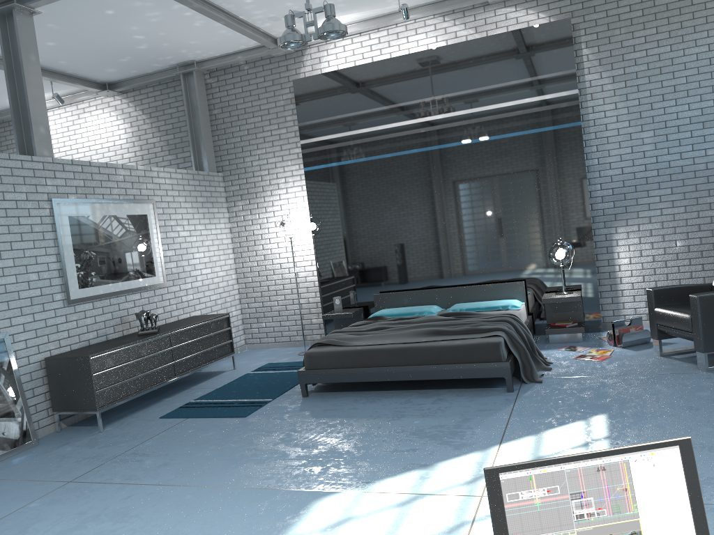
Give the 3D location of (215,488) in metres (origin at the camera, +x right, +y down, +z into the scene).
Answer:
(-0.86, 1.35, 3.77)

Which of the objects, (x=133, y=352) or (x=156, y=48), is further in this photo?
(x=156, y=48)

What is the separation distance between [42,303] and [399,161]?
422 cm

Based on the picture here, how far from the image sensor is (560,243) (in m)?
6.79

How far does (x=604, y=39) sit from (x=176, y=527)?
21.0 ft

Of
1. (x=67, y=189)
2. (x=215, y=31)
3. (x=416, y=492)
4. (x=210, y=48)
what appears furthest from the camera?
(x=210, y=48)

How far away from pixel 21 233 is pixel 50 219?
14.4 inches

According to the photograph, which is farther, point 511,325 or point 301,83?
point 301,83

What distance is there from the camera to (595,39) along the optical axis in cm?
683

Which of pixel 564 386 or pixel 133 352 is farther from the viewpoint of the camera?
pixel 133 352

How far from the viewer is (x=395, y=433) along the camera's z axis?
4.38m

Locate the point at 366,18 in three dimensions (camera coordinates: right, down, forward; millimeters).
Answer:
(113, -2999, 7440)

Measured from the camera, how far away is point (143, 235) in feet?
22.7

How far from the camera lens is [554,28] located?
682 cm

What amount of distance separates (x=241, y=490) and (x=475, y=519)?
57.0 inches

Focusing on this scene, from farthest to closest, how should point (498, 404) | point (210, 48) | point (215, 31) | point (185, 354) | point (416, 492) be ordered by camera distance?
point (210, 48) > point (215, 31) > point (185, 354) > point (498, 404) > point (416, 492)

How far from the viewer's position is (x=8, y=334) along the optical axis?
5.24m

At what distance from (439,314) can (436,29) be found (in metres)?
3.50

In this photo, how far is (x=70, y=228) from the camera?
19.5ft

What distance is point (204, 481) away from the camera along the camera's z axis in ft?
12.9

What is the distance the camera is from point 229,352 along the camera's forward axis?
7.37 m

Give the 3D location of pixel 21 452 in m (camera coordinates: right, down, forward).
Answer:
(-2.74, 1.51, 5.05)

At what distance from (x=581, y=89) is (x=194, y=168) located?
4995mm
